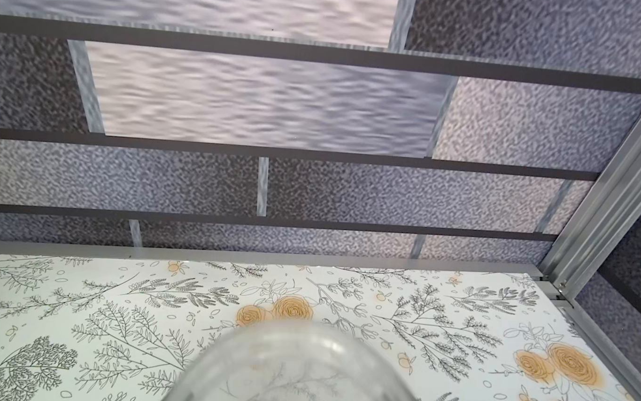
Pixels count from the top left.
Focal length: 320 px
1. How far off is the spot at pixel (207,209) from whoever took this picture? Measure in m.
0.37 meters.
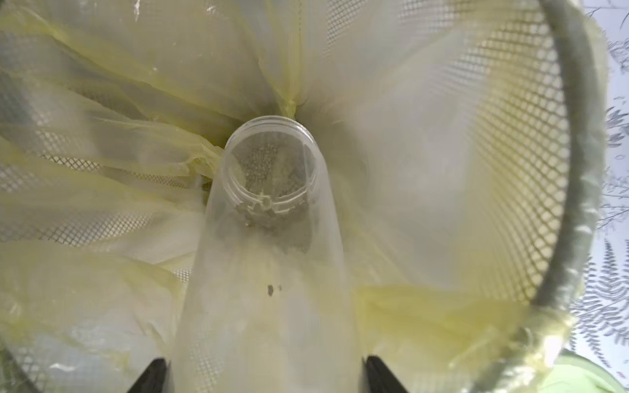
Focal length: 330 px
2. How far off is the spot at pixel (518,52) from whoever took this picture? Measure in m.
0.13 meters.
